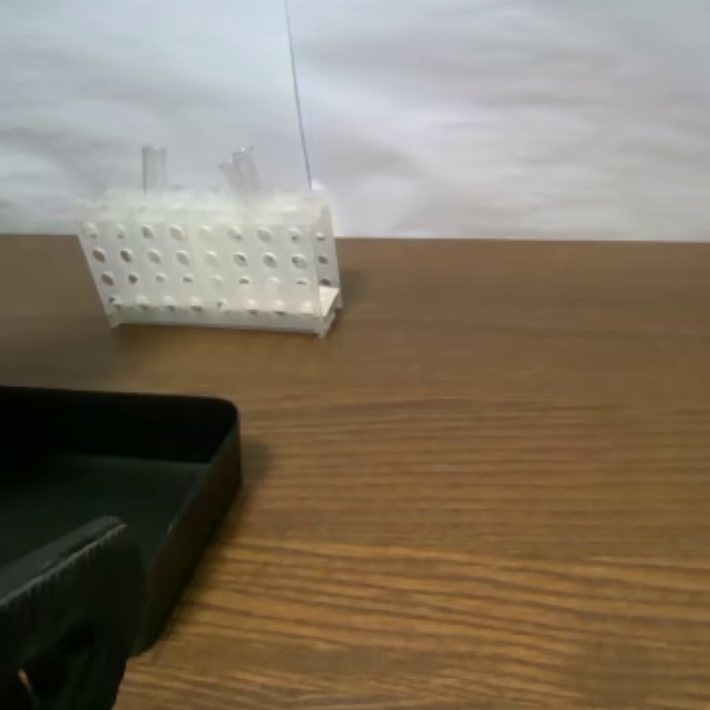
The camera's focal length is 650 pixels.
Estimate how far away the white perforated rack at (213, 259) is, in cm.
46.8
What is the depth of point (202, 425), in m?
0.35
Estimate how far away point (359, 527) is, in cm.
32.6
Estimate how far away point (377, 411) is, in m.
0.41
